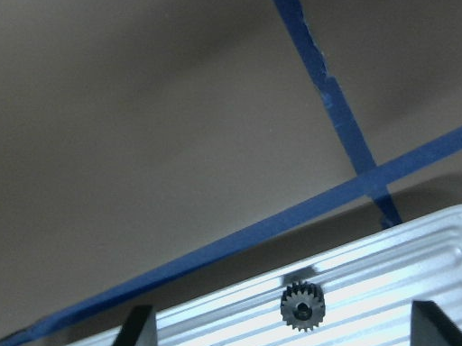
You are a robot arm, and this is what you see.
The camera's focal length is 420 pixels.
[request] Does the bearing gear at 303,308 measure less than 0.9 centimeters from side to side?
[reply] no
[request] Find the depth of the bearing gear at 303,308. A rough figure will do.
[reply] About 20 centimeters.
